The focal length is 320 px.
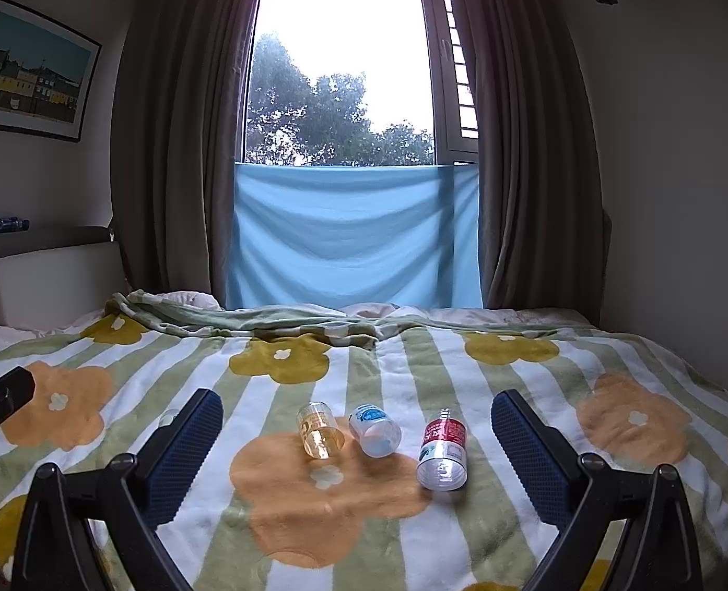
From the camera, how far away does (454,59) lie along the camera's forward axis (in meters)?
1.134

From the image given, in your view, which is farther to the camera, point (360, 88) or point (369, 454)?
point (360, 88)

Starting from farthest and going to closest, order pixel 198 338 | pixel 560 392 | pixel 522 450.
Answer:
1. pixel 198 338
2. pixel 560 392
3. pixel 522 450

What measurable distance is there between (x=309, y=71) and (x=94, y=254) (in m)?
1.242

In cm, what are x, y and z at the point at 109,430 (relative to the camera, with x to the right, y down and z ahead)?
(-46.2, 24.4, 41.0)

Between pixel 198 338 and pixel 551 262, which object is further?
pixel 551 262

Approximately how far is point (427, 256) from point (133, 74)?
1739mm

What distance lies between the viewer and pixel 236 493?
0.346 m

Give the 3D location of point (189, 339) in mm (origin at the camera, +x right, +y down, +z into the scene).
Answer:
(-506, 126, 834)

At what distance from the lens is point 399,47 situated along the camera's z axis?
3.795 feet

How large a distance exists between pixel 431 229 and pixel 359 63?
855mm

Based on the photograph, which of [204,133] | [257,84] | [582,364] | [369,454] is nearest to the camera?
[369,454]

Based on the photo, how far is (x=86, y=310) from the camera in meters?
0.924

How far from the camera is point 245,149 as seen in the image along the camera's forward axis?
50.28 inches

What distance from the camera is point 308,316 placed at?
94.0 centimetres

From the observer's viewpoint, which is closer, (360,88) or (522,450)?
(522,450)

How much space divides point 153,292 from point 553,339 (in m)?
1.602

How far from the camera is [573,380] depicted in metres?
0.576

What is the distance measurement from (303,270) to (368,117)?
75.3cm

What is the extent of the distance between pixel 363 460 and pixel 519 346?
0.515 m

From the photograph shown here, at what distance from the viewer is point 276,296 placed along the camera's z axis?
4.522ft

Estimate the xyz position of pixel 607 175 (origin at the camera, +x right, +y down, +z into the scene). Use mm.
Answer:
(1104, -549, 1069)

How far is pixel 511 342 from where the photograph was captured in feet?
2.541
